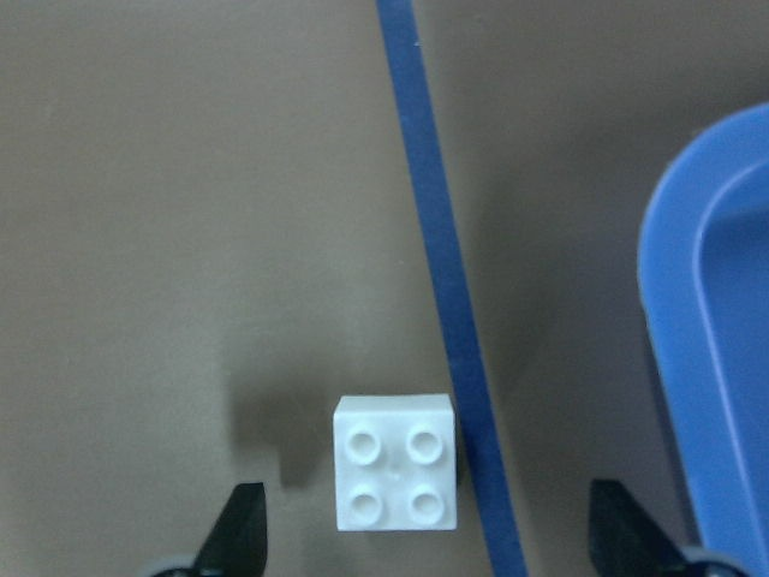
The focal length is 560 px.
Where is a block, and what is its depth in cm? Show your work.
Pixel: (393, 441)
Edge pixels: (393, 396), (396, 529)
Span in pixels = sqrt((396 - 393)**2 + (529 - 396)**2) = 133 px
Actual span ~ 3.6 cm
Distance = focal length * actual span / span in pixels = 560 * 3.6 / 133 = 15.2 cm
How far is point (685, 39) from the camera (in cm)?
16.0
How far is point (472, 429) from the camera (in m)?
0.17
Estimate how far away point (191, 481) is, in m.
0.17
